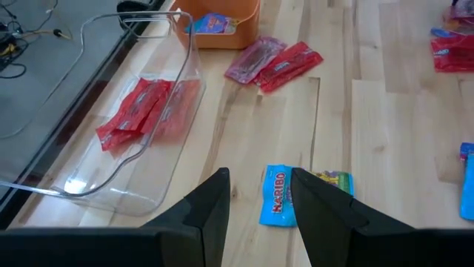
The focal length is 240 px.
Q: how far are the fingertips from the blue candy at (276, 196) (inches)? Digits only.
6.5
